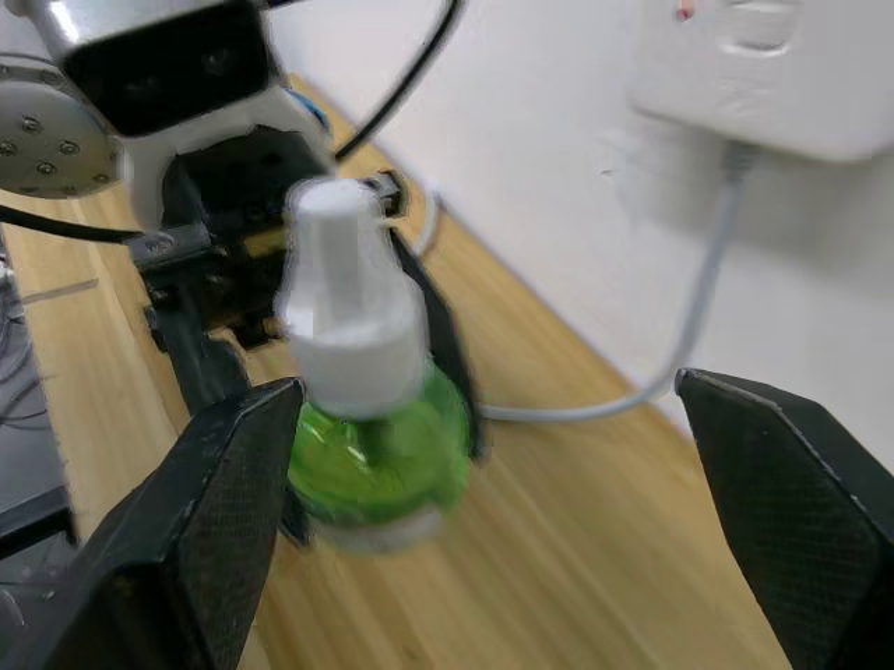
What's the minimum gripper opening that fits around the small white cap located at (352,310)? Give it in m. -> 0.024 metres
